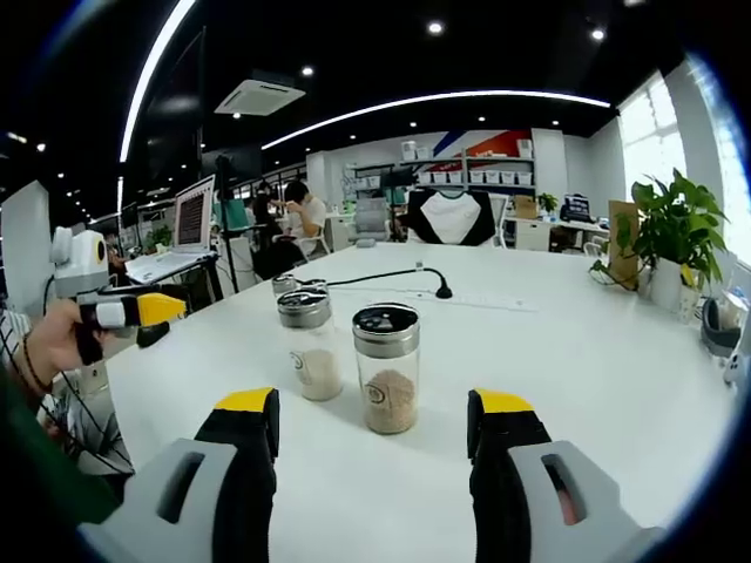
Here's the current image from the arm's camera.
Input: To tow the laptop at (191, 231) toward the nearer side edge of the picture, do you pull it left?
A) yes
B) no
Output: A)
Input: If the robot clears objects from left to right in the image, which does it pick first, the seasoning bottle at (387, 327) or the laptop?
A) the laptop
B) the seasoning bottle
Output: A)
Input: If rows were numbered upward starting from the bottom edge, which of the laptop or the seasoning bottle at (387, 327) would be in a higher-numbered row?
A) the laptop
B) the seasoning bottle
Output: A)
